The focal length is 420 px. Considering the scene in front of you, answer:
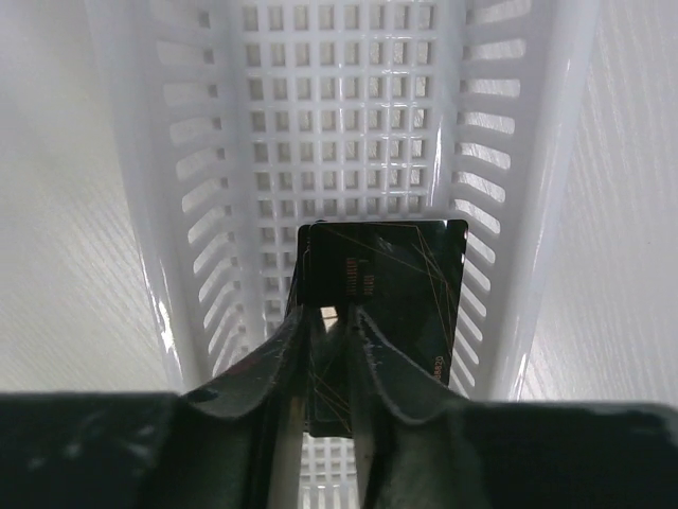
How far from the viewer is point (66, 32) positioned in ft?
0.391

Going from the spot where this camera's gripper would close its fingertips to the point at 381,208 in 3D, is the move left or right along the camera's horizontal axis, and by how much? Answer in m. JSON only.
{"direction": "right", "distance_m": 0.019}

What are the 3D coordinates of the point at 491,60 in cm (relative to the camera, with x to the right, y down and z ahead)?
(4.7, -6.1, 12.8)

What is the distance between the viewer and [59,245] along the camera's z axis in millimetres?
144

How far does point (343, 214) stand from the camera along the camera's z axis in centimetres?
14.6

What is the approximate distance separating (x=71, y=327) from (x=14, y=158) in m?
0.064

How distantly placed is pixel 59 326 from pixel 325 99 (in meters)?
0.131

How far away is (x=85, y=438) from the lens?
0.031 m

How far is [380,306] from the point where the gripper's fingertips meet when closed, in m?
0.019

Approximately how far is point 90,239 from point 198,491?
0.447 feet

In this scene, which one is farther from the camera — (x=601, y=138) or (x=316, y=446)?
(x=316, y=446)

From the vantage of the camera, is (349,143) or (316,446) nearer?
(349,143)

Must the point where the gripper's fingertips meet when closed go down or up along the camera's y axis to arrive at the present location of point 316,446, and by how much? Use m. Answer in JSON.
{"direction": "down", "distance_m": 0.067}

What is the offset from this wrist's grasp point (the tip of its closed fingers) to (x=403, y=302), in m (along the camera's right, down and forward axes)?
(0.027, -0.004, 0.002)

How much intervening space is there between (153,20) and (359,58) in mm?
61

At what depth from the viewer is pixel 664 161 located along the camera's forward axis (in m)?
0.144

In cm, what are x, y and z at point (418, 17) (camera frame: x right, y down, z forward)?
(2.4, -7.2, 12.3)

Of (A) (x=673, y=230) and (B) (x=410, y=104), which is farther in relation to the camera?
(A) (x=673, y=230)

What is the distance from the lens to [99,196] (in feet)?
0.455

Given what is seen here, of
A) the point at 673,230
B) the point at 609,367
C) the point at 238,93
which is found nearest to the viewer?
the point at 238,93

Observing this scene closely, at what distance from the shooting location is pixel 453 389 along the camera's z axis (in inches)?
7.12

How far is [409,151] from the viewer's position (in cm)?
13.8

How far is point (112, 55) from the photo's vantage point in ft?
0.401

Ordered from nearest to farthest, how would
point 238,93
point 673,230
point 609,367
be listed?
point 238,93, point 673,230, point 609,367

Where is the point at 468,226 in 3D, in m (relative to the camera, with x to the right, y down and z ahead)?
(0.047, -0.012, 0.151)

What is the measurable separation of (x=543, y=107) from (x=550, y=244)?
0.050 meters

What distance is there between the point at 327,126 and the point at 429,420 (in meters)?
0.113
